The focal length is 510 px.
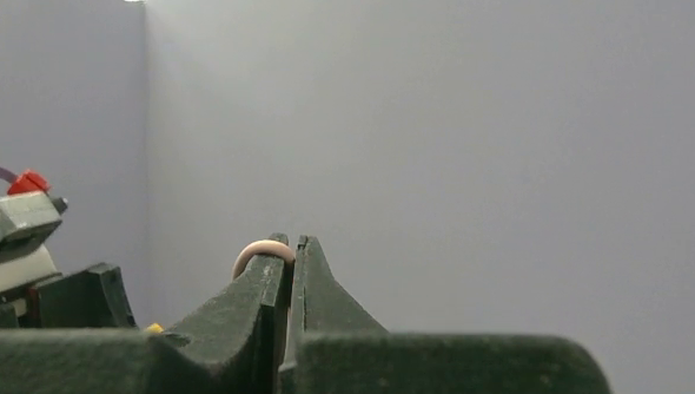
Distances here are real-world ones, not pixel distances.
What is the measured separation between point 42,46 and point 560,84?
757 mm

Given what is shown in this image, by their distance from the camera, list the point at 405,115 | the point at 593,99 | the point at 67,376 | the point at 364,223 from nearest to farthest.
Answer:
the point at 67,376 → the point at 593,99 → the point at 405,115 → the point at 364,223

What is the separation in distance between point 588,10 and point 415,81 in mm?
209

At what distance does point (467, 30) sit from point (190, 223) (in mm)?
568

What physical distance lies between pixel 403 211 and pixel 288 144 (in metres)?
0.209

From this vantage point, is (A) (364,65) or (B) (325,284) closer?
(B) (325,284)

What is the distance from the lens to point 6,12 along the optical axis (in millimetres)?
725

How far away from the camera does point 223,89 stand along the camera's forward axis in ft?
2.719

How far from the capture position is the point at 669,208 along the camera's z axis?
547 mm

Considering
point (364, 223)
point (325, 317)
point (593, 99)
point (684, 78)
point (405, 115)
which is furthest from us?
point (364, 223)

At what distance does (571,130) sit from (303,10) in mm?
401

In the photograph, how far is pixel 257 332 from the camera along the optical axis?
0.080m

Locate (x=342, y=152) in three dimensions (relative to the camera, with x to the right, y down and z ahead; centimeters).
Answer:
(-0.9, -6.3, 73.2)

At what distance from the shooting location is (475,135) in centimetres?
63.6

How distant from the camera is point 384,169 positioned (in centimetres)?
70.3

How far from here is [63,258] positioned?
83.0 cm

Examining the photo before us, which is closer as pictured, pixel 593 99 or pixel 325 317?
pixel 325 317

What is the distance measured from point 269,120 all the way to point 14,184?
505 mm

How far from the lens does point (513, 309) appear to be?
642 millimetres

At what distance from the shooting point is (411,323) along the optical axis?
71.2 cm

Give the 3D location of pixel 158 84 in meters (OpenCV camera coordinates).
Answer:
(-0.345, -0.205, 0.903)

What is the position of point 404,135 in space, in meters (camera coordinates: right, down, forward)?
(0.075, -0.082, 0.682)

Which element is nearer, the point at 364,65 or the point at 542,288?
the point at 542,288
